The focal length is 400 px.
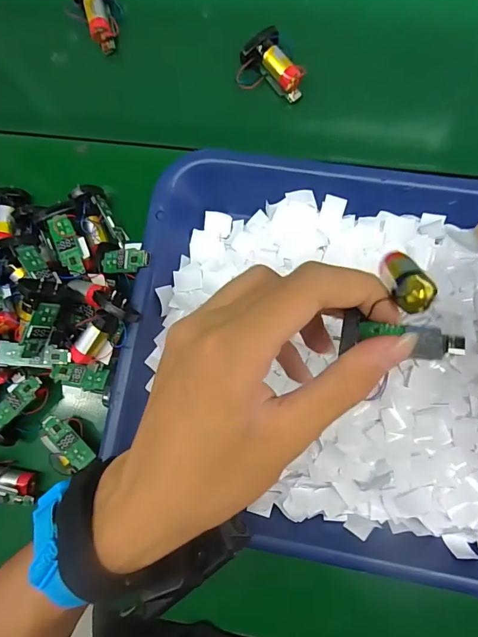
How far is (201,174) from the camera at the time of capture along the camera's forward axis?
0.291 m

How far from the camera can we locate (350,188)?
0.278 m

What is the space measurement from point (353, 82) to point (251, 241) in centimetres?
65.8

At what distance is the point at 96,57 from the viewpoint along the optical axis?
2.096 ft

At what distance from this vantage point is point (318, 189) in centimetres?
27.9

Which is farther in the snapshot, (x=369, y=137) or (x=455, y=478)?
(x=369, y=137)

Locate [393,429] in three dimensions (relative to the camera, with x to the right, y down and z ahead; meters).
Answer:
(0.098, 0.071, 0.246)

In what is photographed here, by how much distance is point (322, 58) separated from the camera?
2.531 feet

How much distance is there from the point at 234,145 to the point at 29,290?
2.235ft

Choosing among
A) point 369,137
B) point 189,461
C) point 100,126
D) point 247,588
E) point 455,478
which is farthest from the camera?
point 369,137

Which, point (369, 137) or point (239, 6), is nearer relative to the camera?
point (239, 6)

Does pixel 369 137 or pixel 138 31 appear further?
pixel 369 137

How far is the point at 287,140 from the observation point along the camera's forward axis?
85.4 centimetres

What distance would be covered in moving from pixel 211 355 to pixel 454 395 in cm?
18.1

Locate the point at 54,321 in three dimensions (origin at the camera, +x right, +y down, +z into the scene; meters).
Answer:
(-0.119, 0.003, 0.264)

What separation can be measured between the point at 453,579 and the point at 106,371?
0.253 meters

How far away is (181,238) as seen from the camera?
29.3 cm

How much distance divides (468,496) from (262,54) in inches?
13.32

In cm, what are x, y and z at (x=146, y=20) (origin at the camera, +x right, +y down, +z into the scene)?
(-14.3, -46.4, 67.9)

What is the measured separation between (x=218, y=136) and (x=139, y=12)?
0.708 feet

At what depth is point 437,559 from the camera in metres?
0.229

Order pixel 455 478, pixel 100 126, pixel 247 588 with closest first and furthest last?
pixel 455 478 → pixel 247 588 → pixel 100 126

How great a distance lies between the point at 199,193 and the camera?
0.296m
